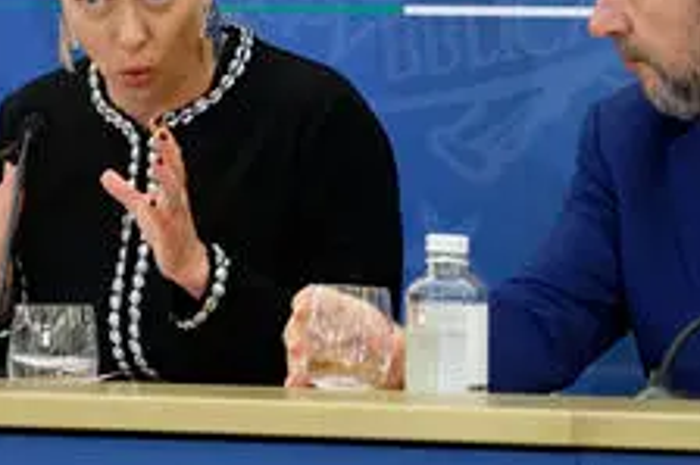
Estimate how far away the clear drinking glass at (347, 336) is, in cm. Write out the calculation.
Endpoints: (346, 285), (346, 387)
True size ≈ 11.7 cm
Size in the image = 387 - 285 = 102 px
Focal length ≈ 5300 px
Distance from the camera = focal length * true size / size in the image = 5300 * 11.7 / 102 = 607.9 cm
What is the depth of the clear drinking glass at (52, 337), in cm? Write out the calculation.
Endpoints: (7, 346), (99, 346)
True size ≈ 10.5 cm
Size in the image = 99 - 7 = 92 px
Distance from the camera = focal length * true size / size in the image = 5300 * 10.5 / 92 = 604.9 cm
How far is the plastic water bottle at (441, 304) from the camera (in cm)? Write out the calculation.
Endpoints: (447, 232), (446, 396)
True size ≈ 18.0 cm
Size in the image = sqrt((447 - 446)^2 + (396 - 232)^2) = 164 px
Distance from the camera = focal length * true size / size in the image = 5300 * 18.0 / 164 = 581.7 cm
